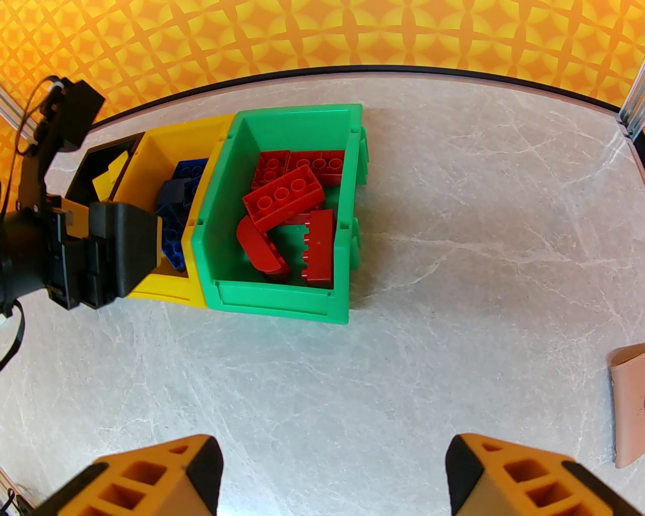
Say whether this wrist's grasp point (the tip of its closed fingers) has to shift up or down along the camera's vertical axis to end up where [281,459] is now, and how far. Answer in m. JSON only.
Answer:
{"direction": "down", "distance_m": 0.105}

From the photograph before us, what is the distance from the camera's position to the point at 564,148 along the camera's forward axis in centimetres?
30.0

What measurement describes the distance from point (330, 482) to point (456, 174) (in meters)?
0.31

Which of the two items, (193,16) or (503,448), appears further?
(193,16)

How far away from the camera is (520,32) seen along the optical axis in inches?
11.19

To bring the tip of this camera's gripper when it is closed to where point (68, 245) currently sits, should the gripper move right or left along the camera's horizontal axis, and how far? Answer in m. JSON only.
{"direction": "left", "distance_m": 0.148}

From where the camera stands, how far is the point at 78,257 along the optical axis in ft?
0.52

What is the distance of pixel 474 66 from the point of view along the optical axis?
364mm

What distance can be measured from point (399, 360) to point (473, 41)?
15.95 inches

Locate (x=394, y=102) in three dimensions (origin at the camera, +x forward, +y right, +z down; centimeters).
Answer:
(36.0, 8.4, -20.7)

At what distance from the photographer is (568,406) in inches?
8.56

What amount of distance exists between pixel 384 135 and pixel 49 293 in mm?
347

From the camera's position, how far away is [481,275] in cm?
27.4

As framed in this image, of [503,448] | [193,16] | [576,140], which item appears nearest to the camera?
[503,448]

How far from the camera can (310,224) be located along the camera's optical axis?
11.03 inches

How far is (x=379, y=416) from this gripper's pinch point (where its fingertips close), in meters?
0.18

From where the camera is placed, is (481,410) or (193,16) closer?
(481,410)

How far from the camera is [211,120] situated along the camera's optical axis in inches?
11.48

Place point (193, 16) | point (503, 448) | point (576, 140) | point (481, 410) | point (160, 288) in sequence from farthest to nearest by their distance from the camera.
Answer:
point (193, 16) > point (576, 140) > point (160, 288) > point (481, 410) > point (503, 448)

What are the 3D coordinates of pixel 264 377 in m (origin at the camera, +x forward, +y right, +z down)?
(0.279, -0.052, 0.087)

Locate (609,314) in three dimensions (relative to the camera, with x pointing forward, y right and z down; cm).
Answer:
(23.3, 27.7, 3.7)

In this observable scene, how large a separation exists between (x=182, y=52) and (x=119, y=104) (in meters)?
0.20

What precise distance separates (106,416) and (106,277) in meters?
0.23

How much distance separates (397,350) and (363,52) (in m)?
0.39

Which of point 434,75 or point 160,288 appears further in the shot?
point 434,75

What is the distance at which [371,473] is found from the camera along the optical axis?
0.23 m

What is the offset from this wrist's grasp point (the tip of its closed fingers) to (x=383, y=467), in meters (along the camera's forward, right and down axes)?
(0.146, 0.045, 0.104)
